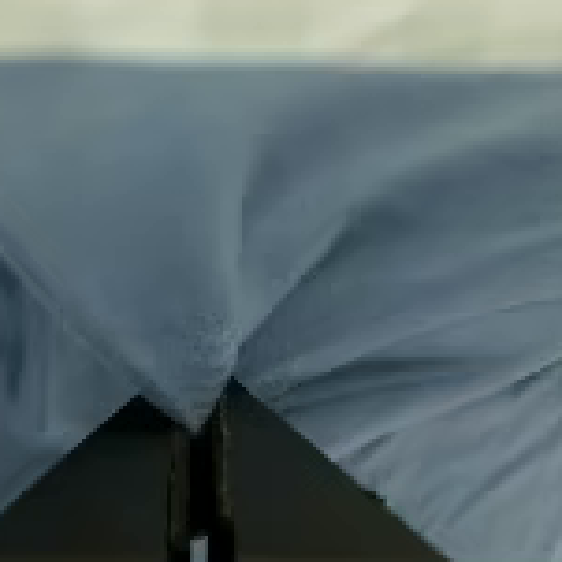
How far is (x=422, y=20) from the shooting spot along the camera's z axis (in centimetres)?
30.4

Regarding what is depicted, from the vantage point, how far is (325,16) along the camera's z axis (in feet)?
0.929

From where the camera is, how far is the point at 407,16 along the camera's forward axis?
30.0 cm

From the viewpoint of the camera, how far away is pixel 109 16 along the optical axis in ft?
0.806

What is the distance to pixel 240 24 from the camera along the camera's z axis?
268 mm

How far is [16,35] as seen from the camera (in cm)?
23.4

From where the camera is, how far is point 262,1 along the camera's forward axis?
0.886ft

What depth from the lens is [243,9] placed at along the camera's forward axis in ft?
0.878

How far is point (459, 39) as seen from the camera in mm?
315
